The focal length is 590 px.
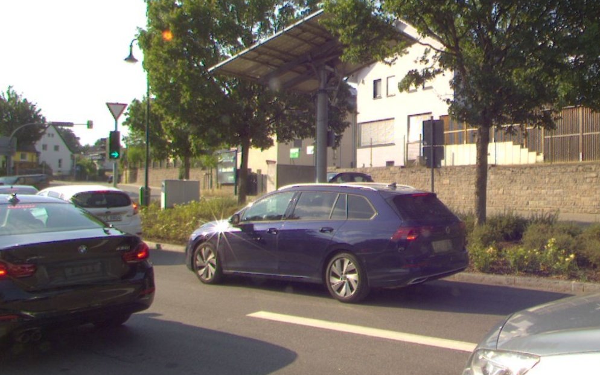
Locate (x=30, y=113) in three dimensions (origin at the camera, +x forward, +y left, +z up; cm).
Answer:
(5963, 2421, 660)

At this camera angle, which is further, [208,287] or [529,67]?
[529,67]

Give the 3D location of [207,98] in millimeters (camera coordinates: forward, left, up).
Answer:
(17289, 2486, 2410)

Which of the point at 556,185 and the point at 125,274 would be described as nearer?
the point at 125,274

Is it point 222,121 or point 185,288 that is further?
point 222,121

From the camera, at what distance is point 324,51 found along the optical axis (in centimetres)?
1478

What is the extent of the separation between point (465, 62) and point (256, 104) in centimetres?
936

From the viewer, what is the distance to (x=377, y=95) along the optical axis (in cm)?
4277

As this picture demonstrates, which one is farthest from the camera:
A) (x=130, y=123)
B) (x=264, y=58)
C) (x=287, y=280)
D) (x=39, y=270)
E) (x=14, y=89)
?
(x=14, y=89)

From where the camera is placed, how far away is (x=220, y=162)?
48.6m

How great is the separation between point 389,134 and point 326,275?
34473mm

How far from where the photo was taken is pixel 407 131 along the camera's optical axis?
39.6 metres

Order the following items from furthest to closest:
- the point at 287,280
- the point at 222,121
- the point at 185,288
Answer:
1. the point at 222,121
2. the point at 185,288
3. the point at 287,280

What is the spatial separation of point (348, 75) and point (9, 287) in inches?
517

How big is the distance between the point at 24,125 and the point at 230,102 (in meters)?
40.4

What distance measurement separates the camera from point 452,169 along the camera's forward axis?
29.4m

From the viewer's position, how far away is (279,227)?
27.0 feet

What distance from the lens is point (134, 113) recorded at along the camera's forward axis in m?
30.7

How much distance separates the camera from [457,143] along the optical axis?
1305 inches

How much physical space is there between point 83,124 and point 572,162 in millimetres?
43840

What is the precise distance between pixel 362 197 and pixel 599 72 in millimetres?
5312

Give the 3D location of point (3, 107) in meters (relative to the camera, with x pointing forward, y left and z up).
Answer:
(58.96, 26.11, 6.99)

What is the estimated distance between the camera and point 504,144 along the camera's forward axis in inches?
1165
